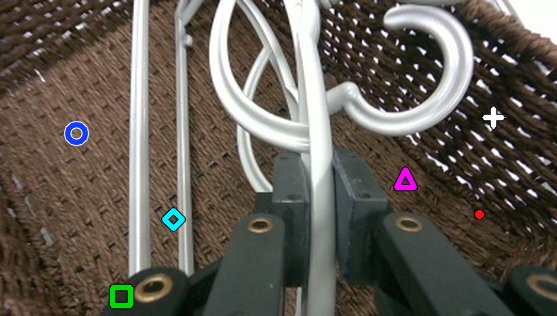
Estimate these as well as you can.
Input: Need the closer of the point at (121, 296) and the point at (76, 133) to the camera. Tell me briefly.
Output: Closer: the point at (121, 296)
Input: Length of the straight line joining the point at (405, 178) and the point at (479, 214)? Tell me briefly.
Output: Approximately 0.053 m.
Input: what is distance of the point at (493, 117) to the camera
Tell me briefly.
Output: Roughly 0.161 m from the viewpoint.
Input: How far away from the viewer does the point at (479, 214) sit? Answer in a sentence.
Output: That's 0.209 m.
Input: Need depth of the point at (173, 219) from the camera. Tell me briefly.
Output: 0.222 m, roughly.
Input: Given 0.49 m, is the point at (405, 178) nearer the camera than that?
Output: yes
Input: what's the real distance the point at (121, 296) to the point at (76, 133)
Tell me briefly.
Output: About 0.239 m apart.
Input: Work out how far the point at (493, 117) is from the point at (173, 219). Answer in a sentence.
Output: I'd say 0.206 m.
